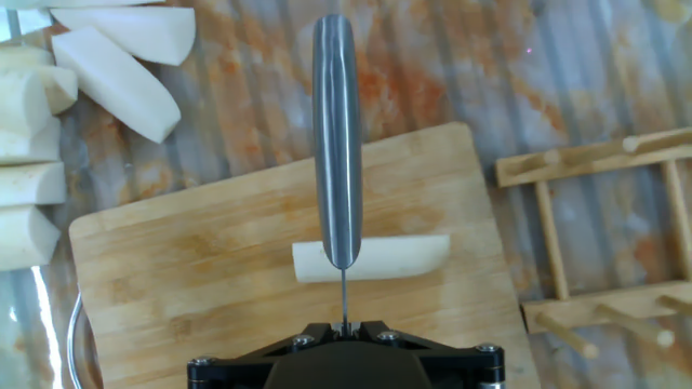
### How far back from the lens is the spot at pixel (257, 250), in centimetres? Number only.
39

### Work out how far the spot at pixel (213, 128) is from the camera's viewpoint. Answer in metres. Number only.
0.42

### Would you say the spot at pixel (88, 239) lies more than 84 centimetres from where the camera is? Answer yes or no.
No.

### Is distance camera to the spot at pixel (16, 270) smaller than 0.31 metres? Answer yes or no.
No.

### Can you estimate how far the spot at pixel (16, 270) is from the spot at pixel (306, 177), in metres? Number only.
0.27

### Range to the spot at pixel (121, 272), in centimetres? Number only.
40

